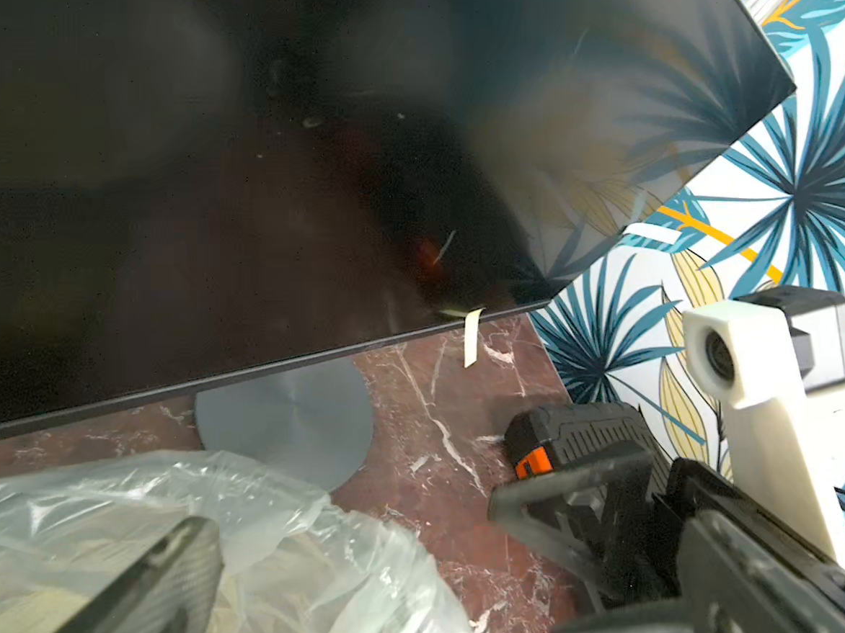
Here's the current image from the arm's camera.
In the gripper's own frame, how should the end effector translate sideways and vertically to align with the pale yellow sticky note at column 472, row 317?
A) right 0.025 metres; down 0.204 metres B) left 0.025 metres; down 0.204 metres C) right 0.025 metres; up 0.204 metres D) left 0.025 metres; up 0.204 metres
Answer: A)
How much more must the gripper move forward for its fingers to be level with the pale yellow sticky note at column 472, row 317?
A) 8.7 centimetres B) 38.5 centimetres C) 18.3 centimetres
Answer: B)
